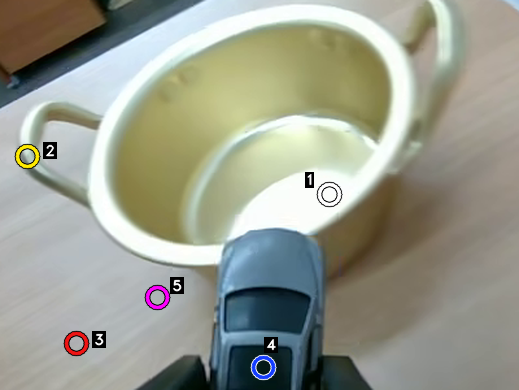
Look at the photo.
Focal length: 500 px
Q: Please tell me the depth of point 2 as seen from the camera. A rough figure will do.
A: 25 cm
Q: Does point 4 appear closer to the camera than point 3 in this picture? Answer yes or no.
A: Yes
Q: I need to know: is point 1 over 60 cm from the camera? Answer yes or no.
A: No
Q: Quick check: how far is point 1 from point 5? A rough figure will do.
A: 11 cm
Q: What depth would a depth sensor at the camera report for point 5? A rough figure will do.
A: 29 cm
